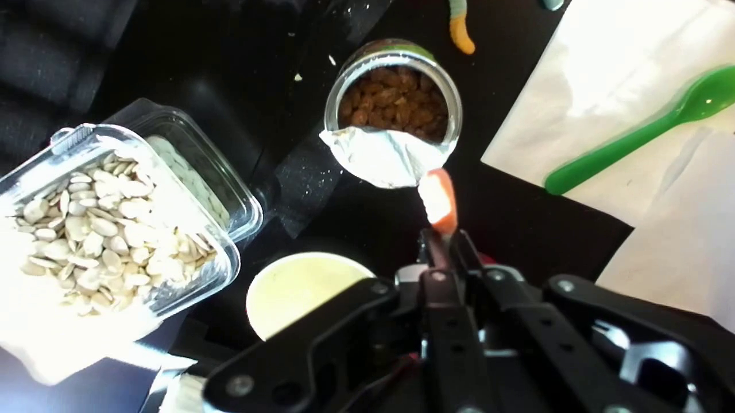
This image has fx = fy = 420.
**Question:** In this image, which is closer: the orange gummy worm near [439, 201] or the spot at [576, 173]? Reply in plain English.
**Answer:** Should be the orange gummy worm near [439, 201].

**Question:** In this image, which is closer: the spot at [579, 76] or the spot at [531, 291]? Reply in plain English.
**Answer:** Should be the spot at [531, 291].

**Question:** In this image, which is closer: the spot at [53, 215] or the spot at [674, 226]? Reply in plain English.
**Answer:** Should be the spot at [53, 215].

**Question:** depth from camera for the spot at [30, 238]
Reply in plain English.
**Answer:** I'd say 310 mm.

**Question:** Let me know the depth of the spot at [123, 91]. Reply in plain English.
**Answer:** About 321 mm from the camera.

